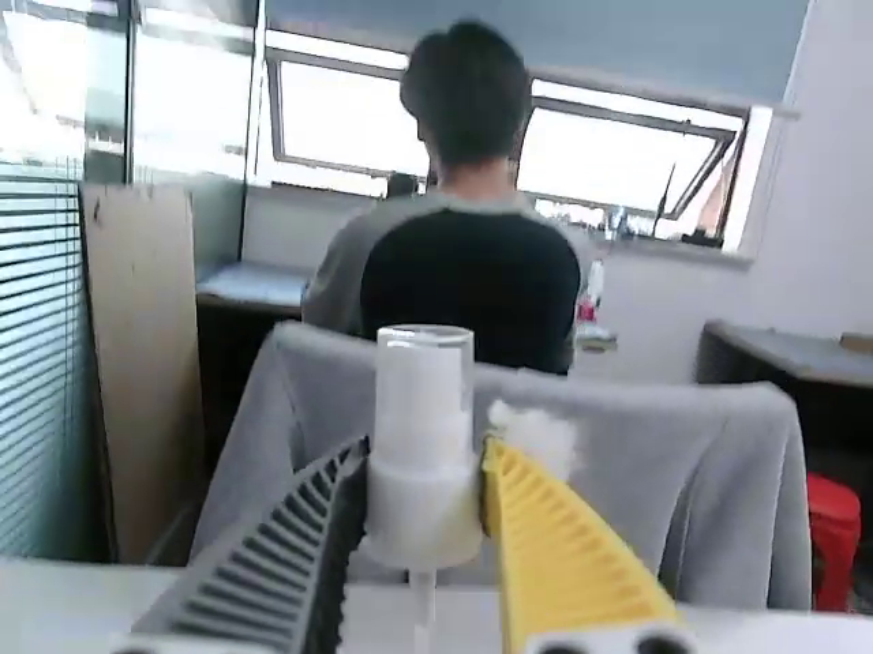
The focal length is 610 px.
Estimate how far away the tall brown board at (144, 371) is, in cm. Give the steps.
Real span ≈ 77.5 cm
Edges: (135, 187), (153, 545)
Span in pixels = √((153 − 135)² + (545 − 187)²) = 358 px
Depth = focal length × real span / span in pixels = 610 × 77.5 / 358 = 132.1 cm
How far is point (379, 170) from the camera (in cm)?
212.1
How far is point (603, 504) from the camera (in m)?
0.532
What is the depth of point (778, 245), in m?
2.053
